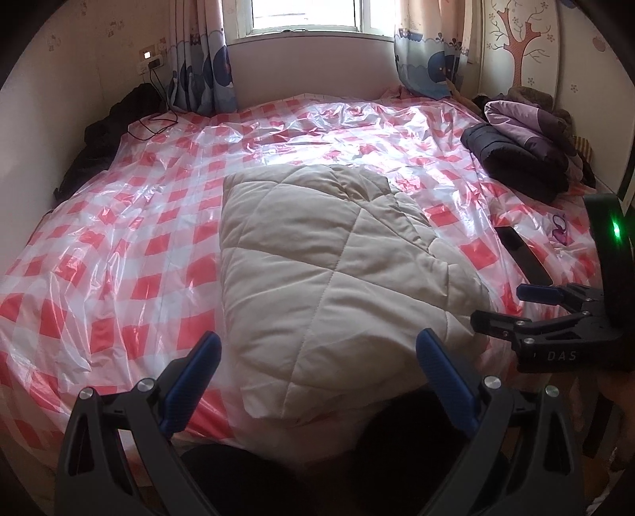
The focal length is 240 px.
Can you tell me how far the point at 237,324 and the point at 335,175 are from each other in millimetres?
189

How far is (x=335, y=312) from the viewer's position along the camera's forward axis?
0.16 meters

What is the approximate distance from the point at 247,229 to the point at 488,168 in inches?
25.73

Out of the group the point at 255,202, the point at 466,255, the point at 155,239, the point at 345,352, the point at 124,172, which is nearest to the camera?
the point at 345,352

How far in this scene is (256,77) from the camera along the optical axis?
0.90 m

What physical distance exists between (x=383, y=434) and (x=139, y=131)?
1090 mm

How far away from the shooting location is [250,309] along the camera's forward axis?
0.563ft

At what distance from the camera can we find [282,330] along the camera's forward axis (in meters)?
0.16

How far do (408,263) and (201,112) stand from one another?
3.824ft

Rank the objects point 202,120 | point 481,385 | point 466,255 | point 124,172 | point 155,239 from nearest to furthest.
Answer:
point 481,385, point 466,255, point 155,239, point 124,172, point 202,120

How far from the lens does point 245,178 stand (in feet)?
0.90

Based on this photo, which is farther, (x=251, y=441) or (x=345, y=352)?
(x=251, y=441)

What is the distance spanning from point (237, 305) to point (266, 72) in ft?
4.03

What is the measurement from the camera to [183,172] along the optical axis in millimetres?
640

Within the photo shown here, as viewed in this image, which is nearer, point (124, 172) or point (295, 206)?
point (295, 206)

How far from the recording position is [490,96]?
3.353 feet

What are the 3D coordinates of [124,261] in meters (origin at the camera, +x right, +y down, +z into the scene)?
(-0.380, -0.009, 0.365)

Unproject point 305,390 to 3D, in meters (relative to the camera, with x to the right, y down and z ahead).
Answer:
(-0.008, 0.078, 0.140)

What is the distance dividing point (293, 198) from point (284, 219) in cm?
2.8

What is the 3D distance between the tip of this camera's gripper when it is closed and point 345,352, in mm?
30

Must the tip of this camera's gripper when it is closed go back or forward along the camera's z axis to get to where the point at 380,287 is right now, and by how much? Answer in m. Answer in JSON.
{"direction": "forward", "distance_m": 0.049}

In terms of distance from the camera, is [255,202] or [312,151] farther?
[312,151]

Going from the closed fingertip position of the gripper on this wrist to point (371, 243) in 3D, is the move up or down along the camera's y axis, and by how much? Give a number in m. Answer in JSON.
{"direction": "up", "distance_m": 0.054}

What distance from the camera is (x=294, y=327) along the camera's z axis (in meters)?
0.16

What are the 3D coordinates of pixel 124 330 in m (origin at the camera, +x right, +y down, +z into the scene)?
(-0.281, 0.093, 0.261)

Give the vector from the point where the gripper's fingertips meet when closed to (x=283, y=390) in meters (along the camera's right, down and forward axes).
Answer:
(-0.022, 0.045, 0.010)

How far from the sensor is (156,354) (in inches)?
9.55
